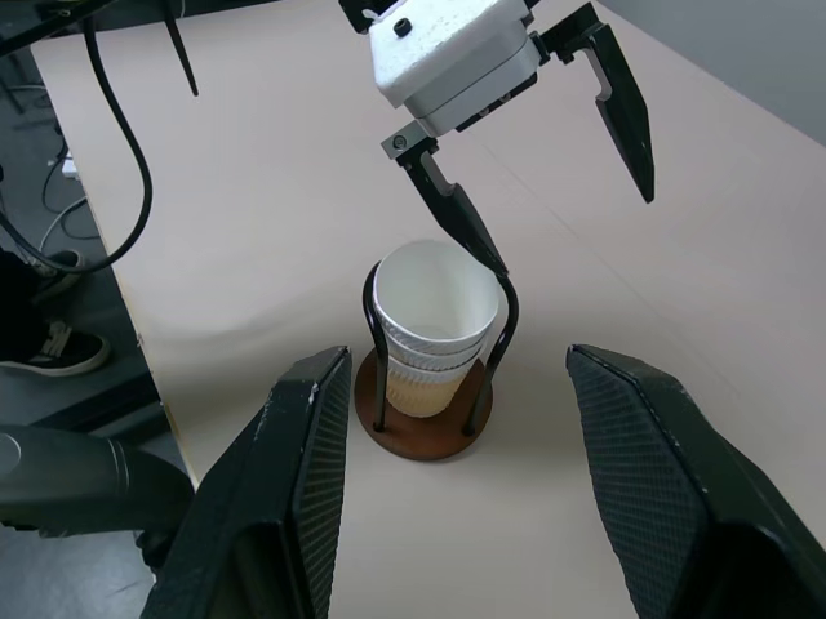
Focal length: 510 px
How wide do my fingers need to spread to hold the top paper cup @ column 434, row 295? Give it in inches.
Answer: Around 2.7 in
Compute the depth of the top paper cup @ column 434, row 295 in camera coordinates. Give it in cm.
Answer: Around 30.6 cm
